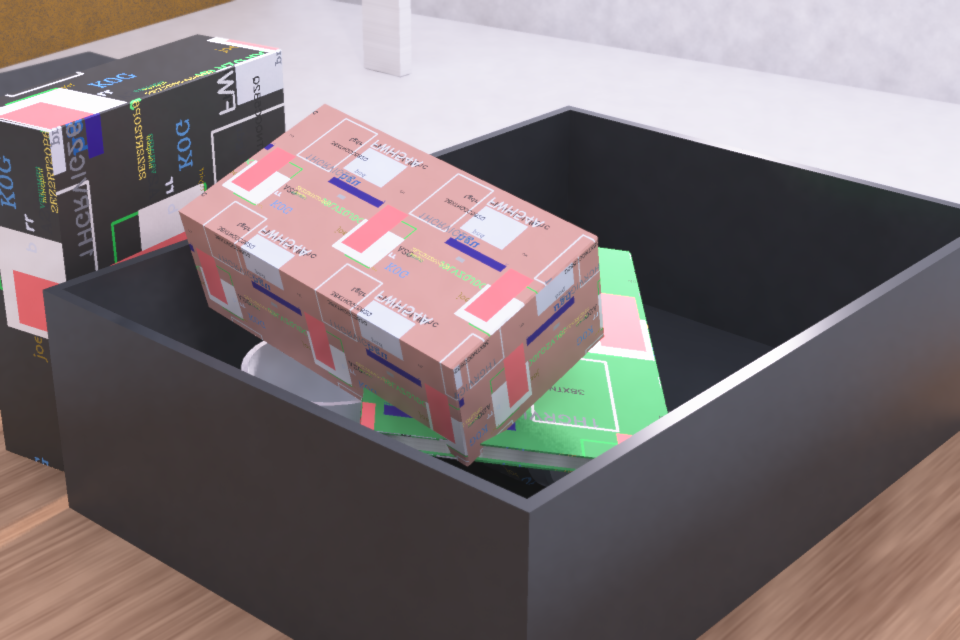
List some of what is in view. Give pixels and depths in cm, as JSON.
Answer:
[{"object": "box", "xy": [398, 276], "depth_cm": 68.7}]

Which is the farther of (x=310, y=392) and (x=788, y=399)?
(x=310, y=392)

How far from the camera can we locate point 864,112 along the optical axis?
3.533m

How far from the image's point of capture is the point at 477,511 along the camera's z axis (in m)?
0.586

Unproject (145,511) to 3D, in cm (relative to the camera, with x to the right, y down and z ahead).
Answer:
(-15.9, 9.1, 74.8)

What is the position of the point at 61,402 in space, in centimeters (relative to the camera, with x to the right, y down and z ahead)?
(-20.4, 4.0, 76.9)

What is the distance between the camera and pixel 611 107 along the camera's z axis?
140.18 inches

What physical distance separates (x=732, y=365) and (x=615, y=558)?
33.8 centimetres

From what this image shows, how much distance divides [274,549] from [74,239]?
0.644 feet

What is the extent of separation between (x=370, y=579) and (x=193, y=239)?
0.196 meters

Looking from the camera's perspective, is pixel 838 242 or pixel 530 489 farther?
pixel 838 242

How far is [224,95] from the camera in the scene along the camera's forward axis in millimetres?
842

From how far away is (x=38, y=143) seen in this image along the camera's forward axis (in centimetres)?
74.7

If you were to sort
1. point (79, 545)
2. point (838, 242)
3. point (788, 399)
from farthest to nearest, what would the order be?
point (838, 242), point (79, 545), point (788, 399)

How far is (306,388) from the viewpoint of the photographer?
806 mm

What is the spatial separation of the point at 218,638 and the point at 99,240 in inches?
8.41

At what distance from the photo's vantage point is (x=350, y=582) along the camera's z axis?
2.147ft

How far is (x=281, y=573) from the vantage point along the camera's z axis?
0.687m
